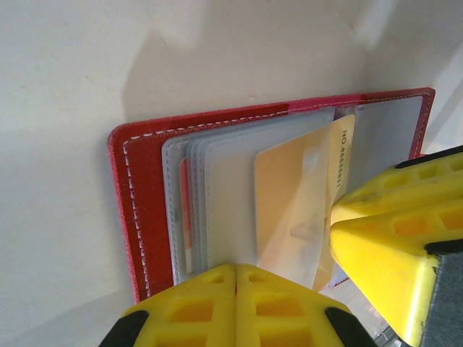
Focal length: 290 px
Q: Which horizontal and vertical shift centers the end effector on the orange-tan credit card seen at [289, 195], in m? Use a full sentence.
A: To line the gripper up with the orange-tan credit card seen at [289, 195], it should move 0.019 m to the right and 0.021 m up.
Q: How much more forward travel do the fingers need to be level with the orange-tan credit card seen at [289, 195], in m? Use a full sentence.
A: The along-axis distance from the fingertips to the orange-tan credit card seen at [289, 195] works out to 0.019 m.
